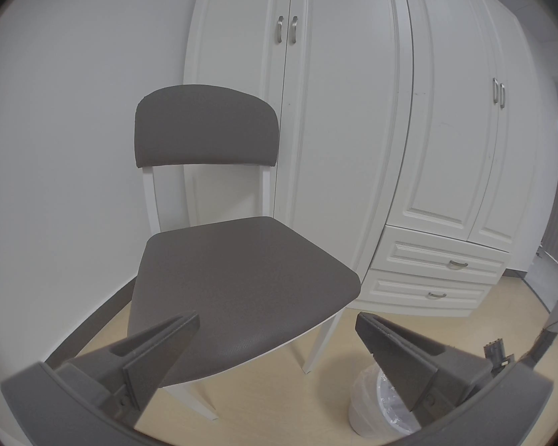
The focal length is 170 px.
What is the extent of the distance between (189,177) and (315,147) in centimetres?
50.2

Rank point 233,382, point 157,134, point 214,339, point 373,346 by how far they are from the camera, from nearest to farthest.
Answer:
1. point 373,346
2. point 214,339
3. point 157,134
4. point 233,382

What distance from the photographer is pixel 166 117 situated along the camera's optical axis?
0.322 meters

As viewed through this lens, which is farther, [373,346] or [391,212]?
[391,212]

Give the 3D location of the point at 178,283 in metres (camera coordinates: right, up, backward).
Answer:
(-0.161, -0.097, -0.243)

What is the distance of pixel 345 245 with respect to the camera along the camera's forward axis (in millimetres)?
619

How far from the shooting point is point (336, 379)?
43.8cm

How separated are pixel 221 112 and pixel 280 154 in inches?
8.97

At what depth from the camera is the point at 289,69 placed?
17.10 inches

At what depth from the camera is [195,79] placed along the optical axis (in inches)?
19.44

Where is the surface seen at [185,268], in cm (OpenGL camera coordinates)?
(-16.7, -8.1, -28.0)

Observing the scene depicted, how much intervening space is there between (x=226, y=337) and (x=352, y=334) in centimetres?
65.9

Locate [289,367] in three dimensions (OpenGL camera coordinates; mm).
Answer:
(37, -491, -481)

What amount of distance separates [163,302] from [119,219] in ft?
2.073

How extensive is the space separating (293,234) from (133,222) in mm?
721

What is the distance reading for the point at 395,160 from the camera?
0.469 meters

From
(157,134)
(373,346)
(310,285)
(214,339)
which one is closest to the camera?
(373,346)

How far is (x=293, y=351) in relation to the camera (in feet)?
1.759

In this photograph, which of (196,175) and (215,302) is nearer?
(215,302)

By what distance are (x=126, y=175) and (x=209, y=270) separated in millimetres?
658

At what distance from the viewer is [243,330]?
18.7 centimetres

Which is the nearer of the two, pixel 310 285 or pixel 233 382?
pixel 310 285

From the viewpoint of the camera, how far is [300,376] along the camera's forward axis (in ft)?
1.479
